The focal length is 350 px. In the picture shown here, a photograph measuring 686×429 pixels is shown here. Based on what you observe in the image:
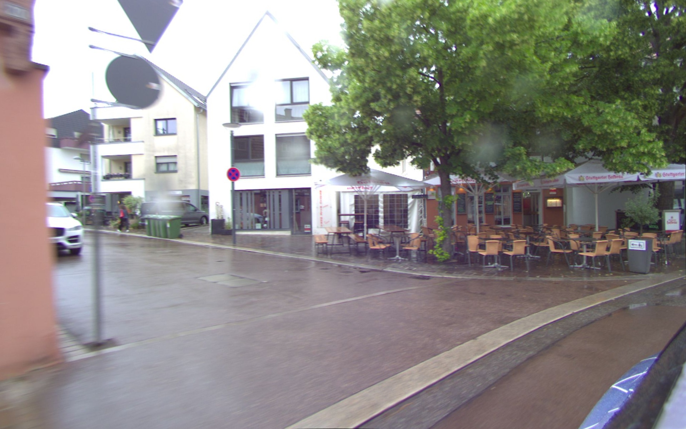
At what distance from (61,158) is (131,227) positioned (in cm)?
3052

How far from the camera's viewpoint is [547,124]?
959 centimetres

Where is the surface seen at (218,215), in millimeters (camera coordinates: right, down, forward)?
(-6404, 262, 18880)

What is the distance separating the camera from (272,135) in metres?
18.7

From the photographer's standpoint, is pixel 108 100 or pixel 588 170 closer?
pixel 108 100

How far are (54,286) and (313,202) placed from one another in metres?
12.6

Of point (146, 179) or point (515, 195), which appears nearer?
point (515, 195)

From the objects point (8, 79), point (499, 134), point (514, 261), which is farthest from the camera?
point (499, 134)

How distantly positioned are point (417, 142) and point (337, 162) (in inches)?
100

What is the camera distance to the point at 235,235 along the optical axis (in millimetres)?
17688

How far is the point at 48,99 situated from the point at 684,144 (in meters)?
17.7

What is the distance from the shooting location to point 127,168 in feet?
100

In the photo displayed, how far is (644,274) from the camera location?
7927 mm

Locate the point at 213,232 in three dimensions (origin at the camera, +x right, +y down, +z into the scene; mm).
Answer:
(-6588, 1098, 18687)

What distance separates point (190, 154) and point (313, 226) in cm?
1433

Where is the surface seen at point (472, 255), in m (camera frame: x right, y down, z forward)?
(4.15, 1.33, 10.95)

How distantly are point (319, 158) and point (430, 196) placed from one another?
7950mm

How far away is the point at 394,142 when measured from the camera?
10038mm

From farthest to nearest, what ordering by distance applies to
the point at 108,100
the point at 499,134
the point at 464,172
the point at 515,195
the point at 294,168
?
the point at 294,168
the point at 515,195
the point at 464,172
the point at 499,134
the point at 108,100

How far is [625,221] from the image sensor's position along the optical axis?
13.4 meters

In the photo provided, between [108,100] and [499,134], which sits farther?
[499,134]

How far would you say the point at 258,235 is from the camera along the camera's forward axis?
18722mm

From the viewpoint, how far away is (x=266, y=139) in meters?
18.7
